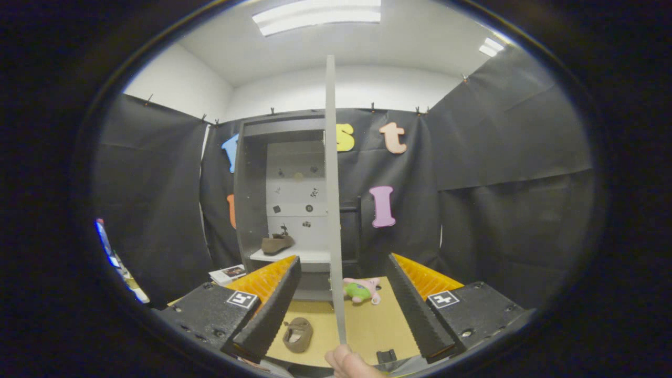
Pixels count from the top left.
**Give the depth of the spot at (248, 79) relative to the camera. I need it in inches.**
58.5 inches

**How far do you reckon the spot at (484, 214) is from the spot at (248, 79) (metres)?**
2.816 metres

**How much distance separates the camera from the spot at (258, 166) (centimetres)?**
73.0 centimetres

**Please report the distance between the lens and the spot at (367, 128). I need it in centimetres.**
111.0 centimetres

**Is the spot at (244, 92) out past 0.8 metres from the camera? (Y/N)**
Y

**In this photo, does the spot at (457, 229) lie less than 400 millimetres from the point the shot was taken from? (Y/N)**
N

